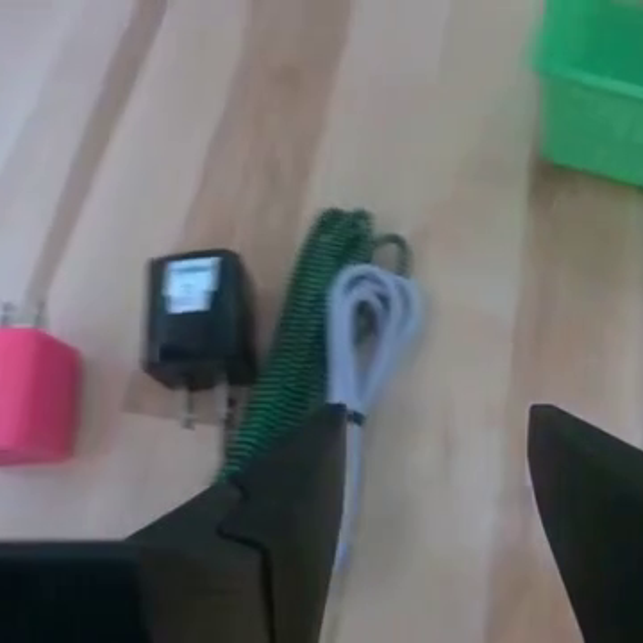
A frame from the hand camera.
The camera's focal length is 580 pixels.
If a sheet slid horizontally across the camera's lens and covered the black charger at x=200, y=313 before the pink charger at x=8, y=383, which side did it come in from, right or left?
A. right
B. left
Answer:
A
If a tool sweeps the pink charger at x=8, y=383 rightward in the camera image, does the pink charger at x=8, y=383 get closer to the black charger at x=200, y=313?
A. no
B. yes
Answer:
B
